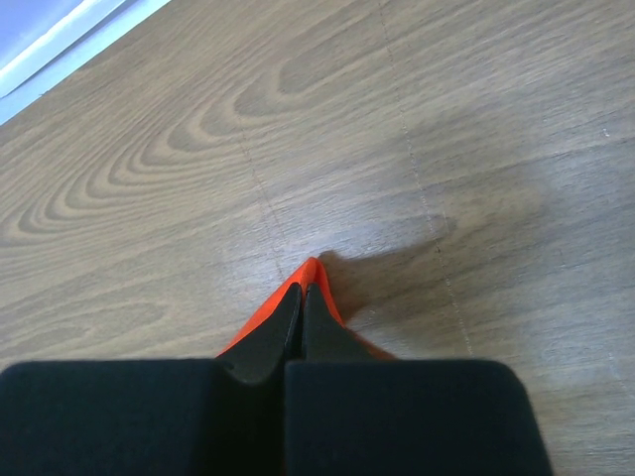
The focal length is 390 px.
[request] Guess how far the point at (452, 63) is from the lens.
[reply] approximately 136 mm
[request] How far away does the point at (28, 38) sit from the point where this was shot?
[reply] approximately 218 mm
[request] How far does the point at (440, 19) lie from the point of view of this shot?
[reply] approximately 135 mm
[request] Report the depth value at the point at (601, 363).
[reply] approximately 129 mm
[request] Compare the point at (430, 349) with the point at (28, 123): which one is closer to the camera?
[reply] the point at (430, 349)
